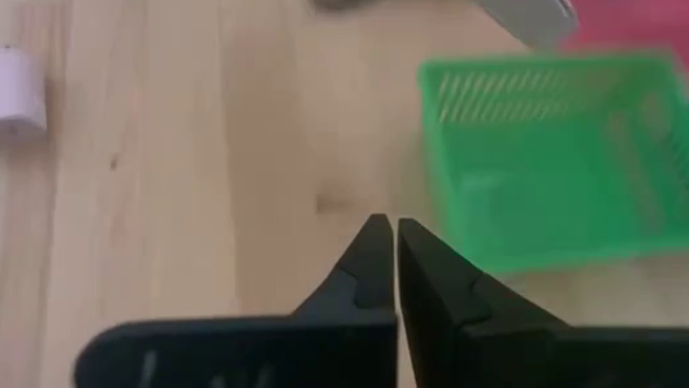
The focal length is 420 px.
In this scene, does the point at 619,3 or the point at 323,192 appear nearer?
the point at 323,192

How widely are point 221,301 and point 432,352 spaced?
0.567 feet

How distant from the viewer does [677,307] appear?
24.2 cm

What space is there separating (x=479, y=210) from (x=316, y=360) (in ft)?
0.758

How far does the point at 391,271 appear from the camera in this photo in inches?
3.06

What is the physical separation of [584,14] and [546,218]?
0.182 meters

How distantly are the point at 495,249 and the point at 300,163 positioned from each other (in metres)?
0.125

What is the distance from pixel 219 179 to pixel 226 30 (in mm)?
109

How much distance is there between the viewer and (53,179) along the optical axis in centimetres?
24.2

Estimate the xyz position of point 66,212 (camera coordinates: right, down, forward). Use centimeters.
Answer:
(-15.1, 1.0, 23.6)

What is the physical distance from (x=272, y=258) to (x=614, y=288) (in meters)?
0.199

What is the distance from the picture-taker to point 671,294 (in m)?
0.245

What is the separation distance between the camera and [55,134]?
25.2cm

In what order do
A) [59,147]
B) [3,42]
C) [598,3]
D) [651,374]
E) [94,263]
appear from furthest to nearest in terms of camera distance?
[598,3] → [3,42] → [59,147] → [94,263] → [651,374]

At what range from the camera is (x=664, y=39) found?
319 mm

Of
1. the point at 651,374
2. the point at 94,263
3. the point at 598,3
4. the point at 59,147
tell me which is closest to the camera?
the point at 651,374

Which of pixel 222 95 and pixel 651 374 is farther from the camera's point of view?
pixel 222 95

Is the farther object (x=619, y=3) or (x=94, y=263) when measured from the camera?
(x=619, y=3)

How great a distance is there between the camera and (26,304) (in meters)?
0.218

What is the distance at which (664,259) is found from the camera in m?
0.252

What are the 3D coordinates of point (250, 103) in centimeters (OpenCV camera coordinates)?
(-5.9, -5.7, 26.9)

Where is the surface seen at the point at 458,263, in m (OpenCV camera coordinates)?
(0.022, 0.013, 0.080)

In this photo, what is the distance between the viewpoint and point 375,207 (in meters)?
0.250
